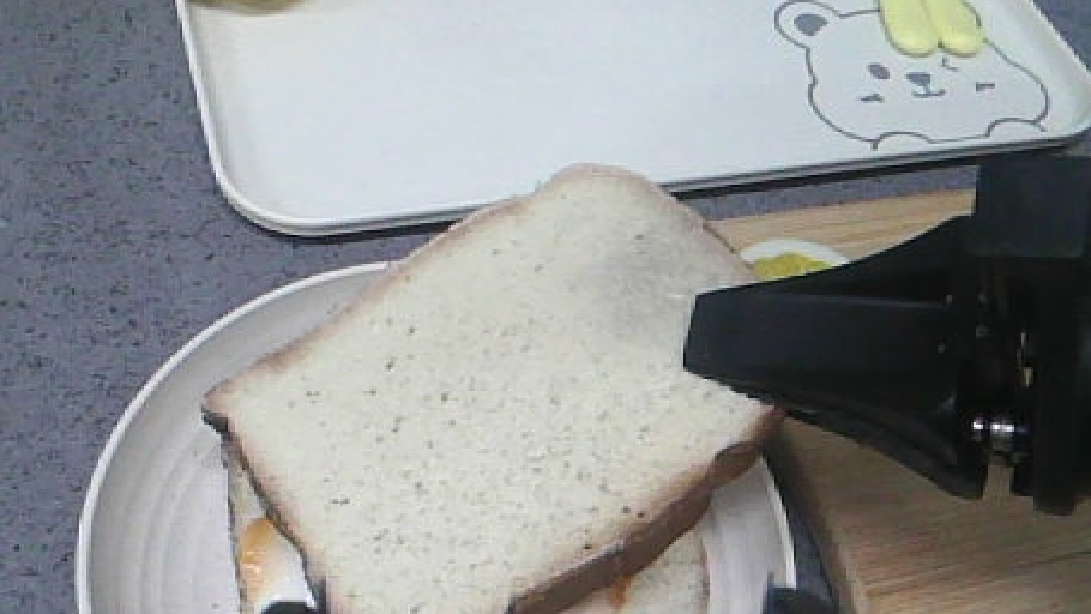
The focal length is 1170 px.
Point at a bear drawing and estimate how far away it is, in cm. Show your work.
Pixel: (878, 94)
Opposite edges: (807, 59), (1041, 128)
Apparent size = sqrt((1041 - 807)**2 + (128 - 59)**2) = 244 px
Actual size ~ 10.4 cm
Depth = focal length * actual size / apparent size = 1170 * 10.4 / 244 = 49.9 cm
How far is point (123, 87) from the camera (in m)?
0.445
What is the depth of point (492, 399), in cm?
29.6
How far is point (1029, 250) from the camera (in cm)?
21.0
